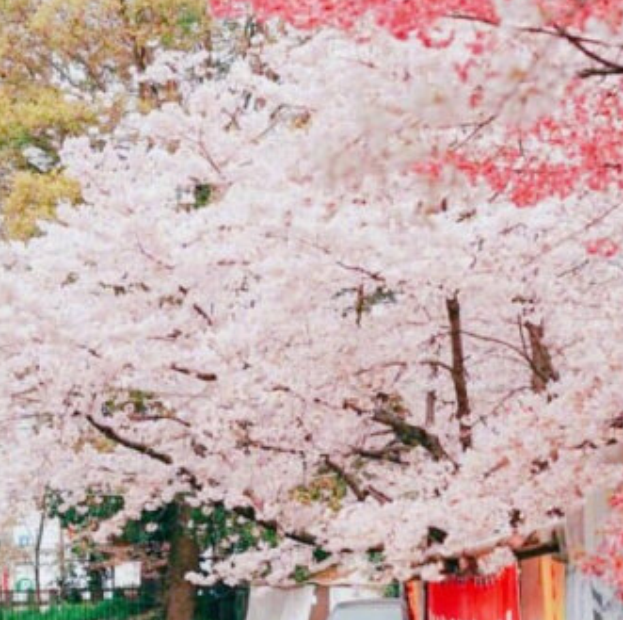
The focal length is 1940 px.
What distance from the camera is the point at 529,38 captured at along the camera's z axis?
26.6ft

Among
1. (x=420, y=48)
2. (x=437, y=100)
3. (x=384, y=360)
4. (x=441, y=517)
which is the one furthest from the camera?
(x=384, y=360)

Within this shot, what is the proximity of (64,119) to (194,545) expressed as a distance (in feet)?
36.2

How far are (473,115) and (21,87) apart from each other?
2830 cm

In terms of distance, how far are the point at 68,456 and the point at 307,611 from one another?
17.0 meters

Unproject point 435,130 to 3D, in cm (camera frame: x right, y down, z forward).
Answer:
(51, -74, 815)

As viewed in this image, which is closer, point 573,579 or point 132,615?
point 573,579

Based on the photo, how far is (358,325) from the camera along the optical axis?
710 inches

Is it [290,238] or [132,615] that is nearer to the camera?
[290,238]

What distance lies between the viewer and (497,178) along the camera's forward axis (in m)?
8.88

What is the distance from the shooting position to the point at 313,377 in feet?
59.1

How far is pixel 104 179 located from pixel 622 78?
41.5 feet

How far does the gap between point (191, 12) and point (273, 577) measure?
14.1 metres

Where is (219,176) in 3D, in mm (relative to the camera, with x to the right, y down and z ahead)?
(-981, -1420, 20697)

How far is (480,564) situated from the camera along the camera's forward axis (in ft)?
53.5

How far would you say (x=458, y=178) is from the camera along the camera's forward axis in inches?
295

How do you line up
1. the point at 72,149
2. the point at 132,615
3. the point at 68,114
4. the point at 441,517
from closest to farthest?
the point at 441,517
the point at 72,149
the point at 68,114
the point at 132,615

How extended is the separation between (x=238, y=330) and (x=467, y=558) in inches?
121

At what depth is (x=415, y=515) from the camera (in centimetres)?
1620

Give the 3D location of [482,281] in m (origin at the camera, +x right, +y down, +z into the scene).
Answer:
(1.39, -0.23, 15.98)

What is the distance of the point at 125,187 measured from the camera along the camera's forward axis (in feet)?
64.1

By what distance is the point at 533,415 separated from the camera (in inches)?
547

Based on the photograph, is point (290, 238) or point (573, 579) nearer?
point (573, 579)
